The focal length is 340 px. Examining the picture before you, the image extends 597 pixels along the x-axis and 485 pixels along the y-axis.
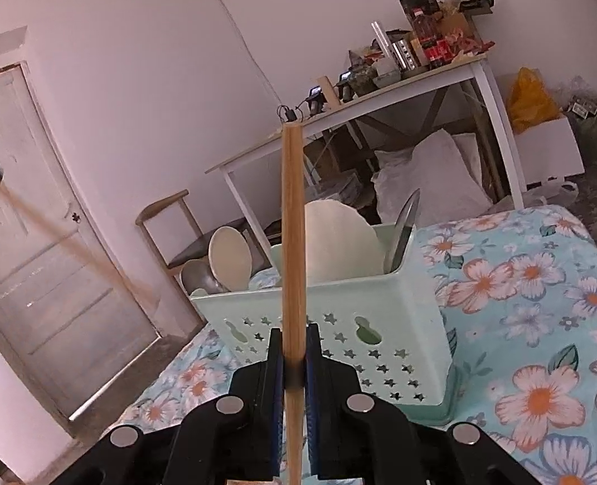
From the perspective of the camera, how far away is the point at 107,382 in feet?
5.222

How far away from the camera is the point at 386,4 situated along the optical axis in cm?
173.9

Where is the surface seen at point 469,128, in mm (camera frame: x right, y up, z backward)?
(864, 582, -1523)

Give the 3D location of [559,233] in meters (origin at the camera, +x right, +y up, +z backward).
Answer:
(0.295, 0.013, -0.306)

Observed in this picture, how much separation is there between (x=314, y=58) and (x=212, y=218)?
4.465 ft

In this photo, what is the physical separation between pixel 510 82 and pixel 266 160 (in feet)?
5.653

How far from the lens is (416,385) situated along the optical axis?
0.682 ft

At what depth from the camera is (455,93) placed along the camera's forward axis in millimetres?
1673

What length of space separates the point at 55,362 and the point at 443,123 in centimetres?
250.4

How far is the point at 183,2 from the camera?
2.048m

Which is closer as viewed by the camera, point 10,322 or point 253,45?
point 10,322

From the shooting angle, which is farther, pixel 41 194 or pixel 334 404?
pixel 41 194

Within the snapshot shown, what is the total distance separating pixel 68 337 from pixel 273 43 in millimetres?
2442

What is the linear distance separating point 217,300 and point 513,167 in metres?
0.913

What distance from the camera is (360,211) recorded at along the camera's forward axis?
4.687 ft

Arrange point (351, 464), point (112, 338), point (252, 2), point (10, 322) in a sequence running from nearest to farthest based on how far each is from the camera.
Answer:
1. point (351, 464)
2. point (10, 322)
3. point (112, 338)
4. point (252, 2)

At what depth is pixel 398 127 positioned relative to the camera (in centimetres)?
191.1

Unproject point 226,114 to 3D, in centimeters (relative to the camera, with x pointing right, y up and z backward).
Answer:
(-49.0, 88.1, -221.7)

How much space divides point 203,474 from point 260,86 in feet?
9.127

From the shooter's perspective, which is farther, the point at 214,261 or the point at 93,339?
the point at 93,339

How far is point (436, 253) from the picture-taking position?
0.378 metres

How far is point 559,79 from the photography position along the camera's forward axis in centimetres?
138.0

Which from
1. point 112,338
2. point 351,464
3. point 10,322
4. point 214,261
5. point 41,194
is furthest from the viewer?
point 112,338
